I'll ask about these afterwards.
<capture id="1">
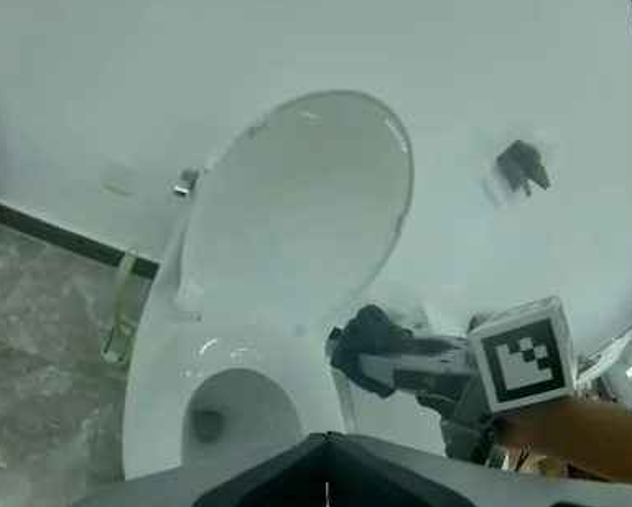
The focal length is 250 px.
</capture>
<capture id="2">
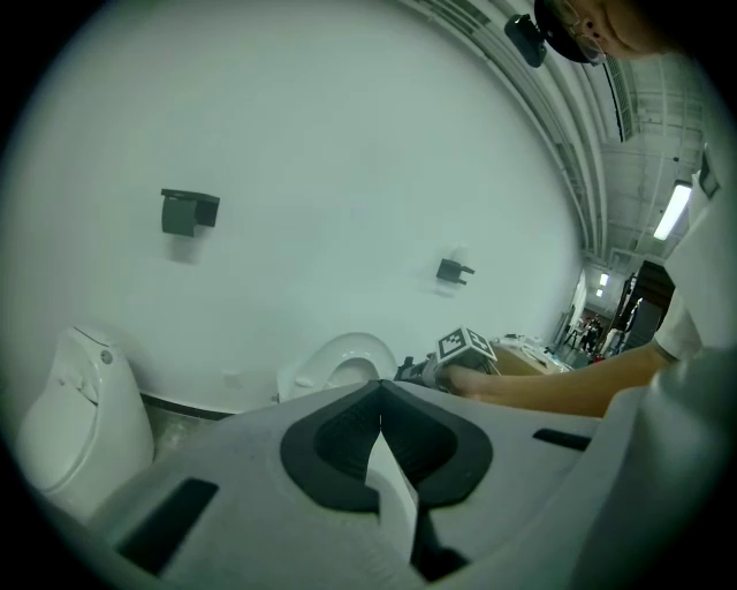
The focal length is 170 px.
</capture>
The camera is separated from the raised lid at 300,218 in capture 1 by 415 millimeters.
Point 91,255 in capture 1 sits 713 millimeters from the camera.
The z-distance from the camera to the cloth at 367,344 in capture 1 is 237 millimeters.
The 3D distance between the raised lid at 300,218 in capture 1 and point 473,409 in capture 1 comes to 351 millimeters.
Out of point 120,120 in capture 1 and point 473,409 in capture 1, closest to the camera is point 473,409 in capture 1.
